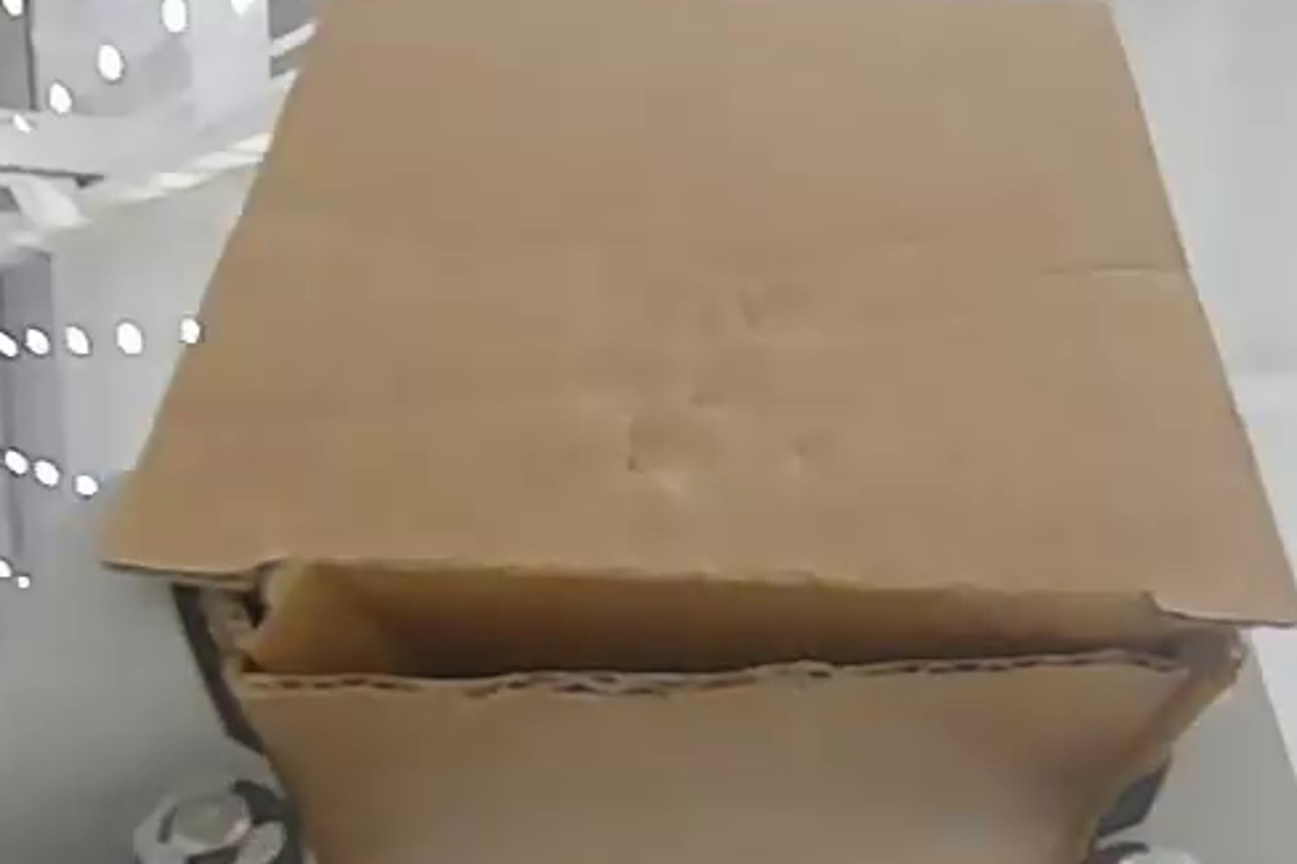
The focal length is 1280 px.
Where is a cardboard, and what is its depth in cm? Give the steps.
Location: (713, 442)
Opposite edges: (132, 478), (1267, 504)
Apparent size = √((1267 − 132)² + (504 − 478)²) = 1135 px
Physical size ≈ 8.3 cm
Depth = focal length × physical size / apparent size = 1280 × 8.3 / 1135 = 9.4 cm
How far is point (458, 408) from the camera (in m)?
0.10
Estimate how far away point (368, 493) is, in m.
0.09
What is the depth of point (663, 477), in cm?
9.2
